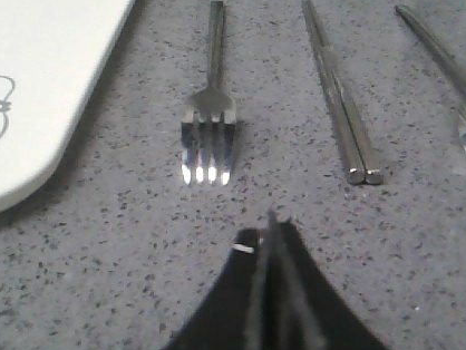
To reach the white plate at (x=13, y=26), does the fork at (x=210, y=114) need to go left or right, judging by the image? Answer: Left.
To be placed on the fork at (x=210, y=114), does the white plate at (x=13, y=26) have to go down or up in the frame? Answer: Down.
